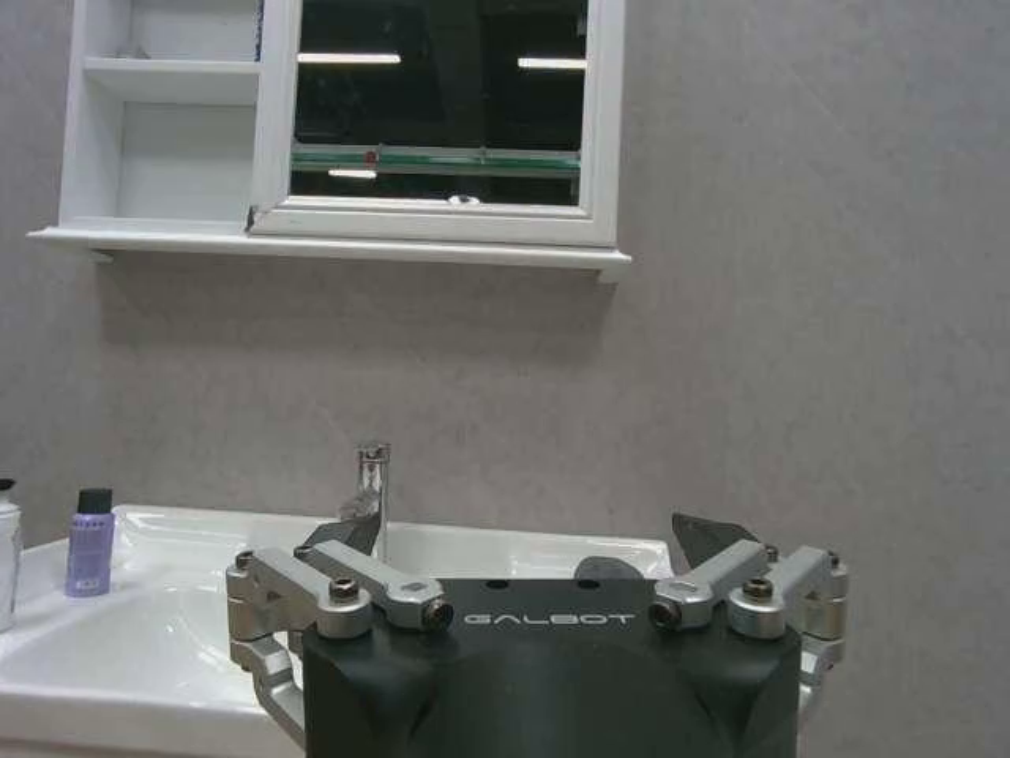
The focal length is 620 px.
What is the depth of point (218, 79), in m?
0.848
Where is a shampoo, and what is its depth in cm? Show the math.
Position in the image: (92, 544)
Edge pixels: (86, 595), (95, 488)
Apparent span = sqrt((95 - 86)**2 + (595 - 488)**2) = 107 px
True span ~ 12.3 cm
Depth = focal length * true span / apparent span = 620 * 12.3 / 107 = 71.3 cm
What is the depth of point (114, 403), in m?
0.921
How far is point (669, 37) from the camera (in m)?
0.881
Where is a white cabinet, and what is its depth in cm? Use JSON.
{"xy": [174, 152], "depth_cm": 92.3}
